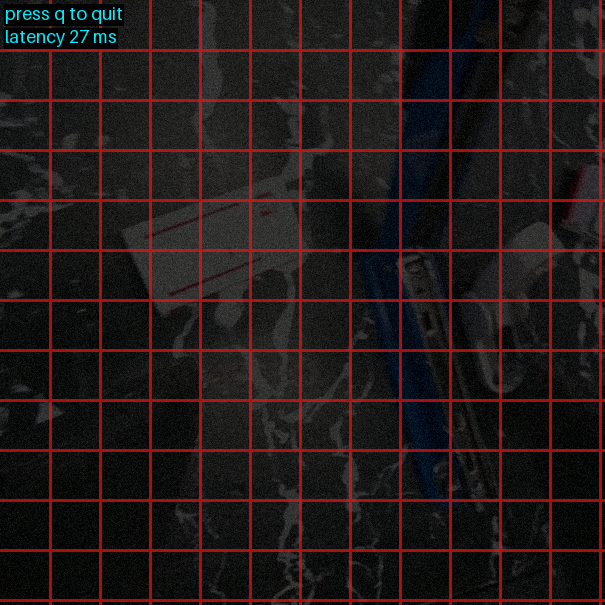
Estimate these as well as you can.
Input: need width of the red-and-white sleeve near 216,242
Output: It measures about 37 mm.
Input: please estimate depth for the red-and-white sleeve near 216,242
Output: Depth: 229 mm.
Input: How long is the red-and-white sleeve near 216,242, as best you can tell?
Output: I'd say 69 mm.
